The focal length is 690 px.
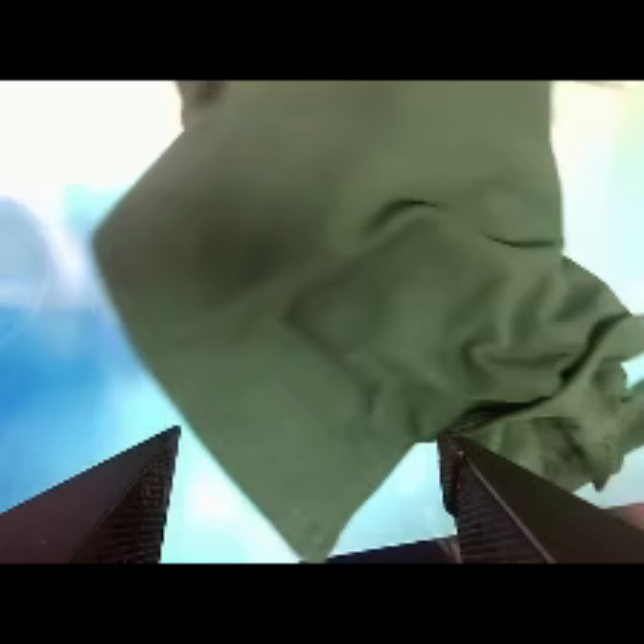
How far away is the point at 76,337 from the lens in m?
0.317

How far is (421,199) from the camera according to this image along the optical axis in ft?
1.148

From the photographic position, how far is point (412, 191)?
346 millimetres

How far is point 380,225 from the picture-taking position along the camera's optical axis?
13.78 inches

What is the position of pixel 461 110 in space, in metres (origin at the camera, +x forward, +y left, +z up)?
(0.337, -0.078, 0.109)

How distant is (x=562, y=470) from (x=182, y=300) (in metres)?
0.300

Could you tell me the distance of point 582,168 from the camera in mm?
420

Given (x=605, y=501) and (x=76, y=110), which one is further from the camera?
(x=605, y=501)

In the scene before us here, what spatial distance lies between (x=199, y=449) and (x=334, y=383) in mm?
79

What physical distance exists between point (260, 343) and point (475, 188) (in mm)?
137

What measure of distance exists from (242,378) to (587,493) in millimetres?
299

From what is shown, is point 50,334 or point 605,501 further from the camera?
point 605,501

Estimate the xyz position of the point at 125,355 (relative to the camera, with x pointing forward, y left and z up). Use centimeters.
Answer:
(32.9, 8.4, -1.0)

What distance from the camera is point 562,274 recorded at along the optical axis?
1.298 ft

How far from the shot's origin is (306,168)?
32.6 centimetres

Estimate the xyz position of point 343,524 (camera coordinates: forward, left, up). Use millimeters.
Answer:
(410, -25, -114)

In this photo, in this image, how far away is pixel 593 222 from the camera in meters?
0.434

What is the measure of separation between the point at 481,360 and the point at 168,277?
175mm

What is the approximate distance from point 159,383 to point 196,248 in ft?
0.227

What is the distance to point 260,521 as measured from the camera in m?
0.385
